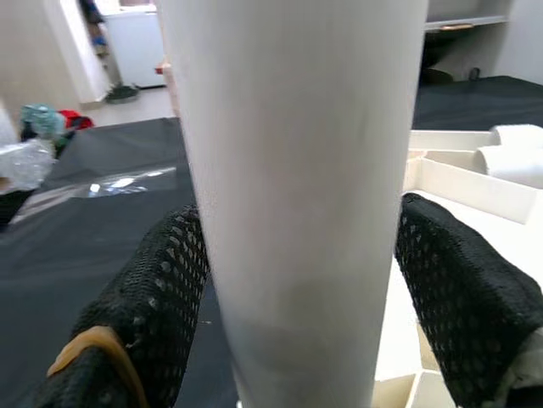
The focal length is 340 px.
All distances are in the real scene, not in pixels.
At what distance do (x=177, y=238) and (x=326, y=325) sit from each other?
0.036 m

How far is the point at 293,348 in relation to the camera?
68 mm

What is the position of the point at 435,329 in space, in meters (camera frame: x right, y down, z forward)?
(0.034, 0.027, 0.071)

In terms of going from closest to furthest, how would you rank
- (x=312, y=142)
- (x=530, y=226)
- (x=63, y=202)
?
(x=312, y=142) < (x=530, y=226) < (x=63, y=202)

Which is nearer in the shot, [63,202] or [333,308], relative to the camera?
[333,308]

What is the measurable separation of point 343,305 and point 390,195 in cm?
2.2

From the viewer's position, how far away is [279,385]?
7.5cm

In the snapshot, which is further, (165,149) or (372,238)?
(165,149)

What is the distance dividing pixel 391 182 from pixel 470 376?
3.8cm

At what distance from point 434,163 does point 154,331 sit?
29.4 centimetres

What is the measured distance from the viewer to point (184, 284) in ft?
0.237

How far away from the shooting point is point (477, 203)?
0.896ft

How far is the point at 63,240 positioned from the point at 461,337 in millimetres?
314

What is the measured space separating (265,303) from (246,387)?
29 millimetres

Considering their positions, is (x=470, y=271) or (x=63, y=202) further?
(x=63, y=202)

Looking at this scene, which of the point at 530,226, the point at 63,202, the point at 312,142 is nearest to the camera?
the point at 312,142

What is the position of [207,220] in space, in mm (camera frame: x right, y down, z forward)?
(-12, 4, 64)

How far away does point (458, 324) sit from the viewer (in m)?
0.063

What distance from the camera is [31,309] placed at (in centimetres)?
22.9

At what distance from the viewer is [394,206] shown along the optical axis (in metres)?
0.062

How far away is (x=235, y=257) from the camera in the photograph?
0.204 feet

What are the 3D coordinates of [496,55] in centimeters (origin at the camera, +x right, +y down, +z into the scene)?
(52.1, -33.5, 79.6)

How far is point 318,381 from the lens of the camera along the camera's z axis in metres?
0.074
